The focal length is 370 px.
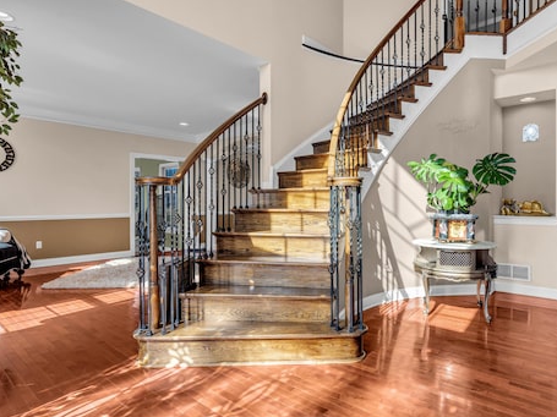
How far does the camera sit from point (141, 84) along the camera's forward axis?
15.6 ft

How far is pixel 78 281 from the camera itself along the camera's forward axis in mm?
5072

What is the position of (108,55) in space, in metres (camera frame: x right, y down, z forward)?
(-1.69, -1.54, 3.78)

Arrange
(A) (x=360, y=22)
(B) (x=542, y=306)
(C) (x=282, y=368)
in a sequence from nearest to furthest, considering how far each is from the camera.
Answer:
(C) (x=282, y=368)
(B) (x=542, y=306)
(A) (x=360, y=22)

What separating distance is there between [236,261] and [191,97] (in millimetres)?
3219

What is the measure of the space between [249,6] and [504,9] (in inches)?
113

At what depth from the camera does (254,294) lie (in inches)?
108

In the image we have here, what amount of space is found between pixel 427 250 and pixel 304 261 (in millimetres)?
1203

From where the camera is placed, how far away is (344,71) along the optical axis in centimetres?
490

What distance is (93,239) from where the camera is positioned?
6896 millimetres

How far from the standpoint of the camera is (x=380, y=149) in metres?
3.65

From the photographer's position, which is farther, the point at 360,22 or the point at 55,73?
the point at 360,22

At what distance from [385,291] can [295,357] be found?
65.7 inches

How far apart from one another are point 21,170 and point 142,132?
2.15 meters

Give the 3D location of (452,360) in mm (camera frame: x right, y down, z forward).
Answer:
(1169, 1016, 2430)

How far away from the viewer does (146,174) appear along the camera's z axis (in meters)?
9.67

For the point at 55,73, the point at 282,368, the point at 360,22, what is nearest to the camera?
the point at 282,368

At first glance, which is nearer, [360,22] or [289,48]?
[289,48]

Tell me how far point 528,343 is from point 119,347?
3046 millimetres

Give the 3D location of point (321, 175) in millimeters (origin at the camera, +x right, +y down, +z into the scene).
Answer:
(446, -340, 3744)

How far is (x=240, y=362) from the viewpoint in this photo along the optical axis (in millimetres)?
2467

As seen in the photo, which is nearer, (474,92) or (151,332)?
(151,332)

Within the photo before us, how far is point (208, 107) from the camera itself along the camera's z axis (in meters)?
5.86
